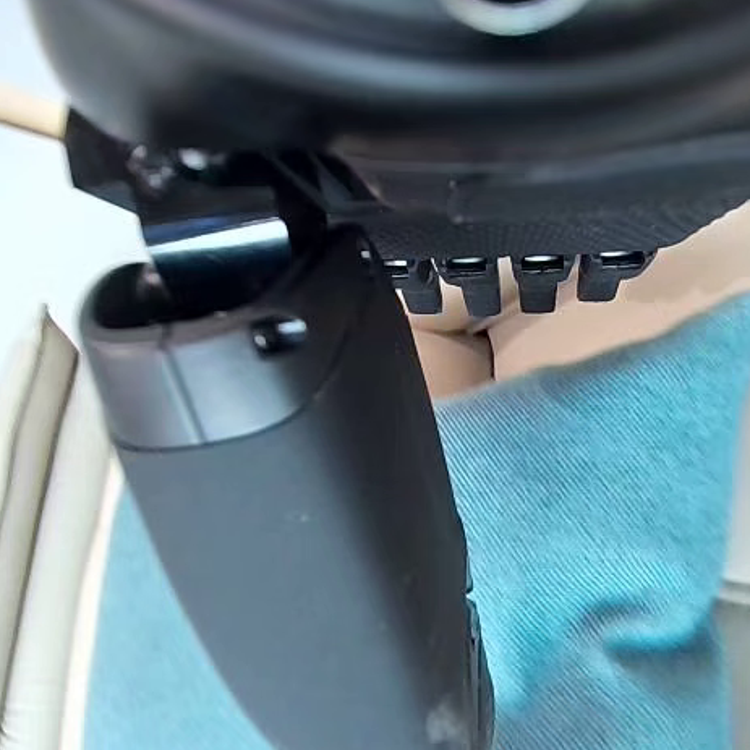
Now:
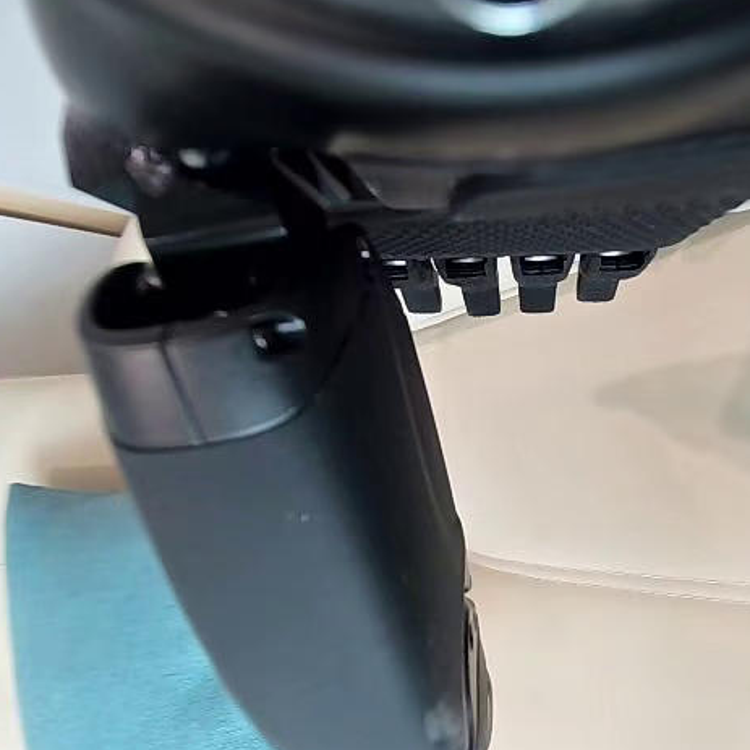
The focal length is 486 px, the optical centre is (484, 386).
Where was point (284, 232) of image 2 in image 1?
on the gripper
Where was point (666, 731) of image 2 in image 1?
out of view
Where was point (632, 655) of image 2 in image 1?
out of view
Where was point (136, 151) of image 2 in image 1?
on the gripper
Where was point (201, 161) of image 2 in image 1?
on the gripper
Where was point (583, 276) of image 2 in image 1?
on the gripper
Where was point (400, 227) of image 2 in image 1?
on the gripper
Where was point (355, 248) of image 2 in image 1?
on the gripper
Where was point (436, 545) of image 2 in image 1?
on the gripper
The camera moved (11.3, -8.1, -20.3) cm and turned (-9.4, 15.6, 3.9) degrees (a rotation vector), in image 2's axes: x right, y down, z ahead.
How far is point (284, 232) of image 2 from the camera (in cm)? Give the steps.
In image 1: it moves with the camera, so can't triangulate
Depth ≈ 5.2 cm
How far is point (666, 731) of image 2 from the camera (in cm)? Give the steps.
In image 1: out of view, so can't triangulate
Depth ≈ 27.2 cm
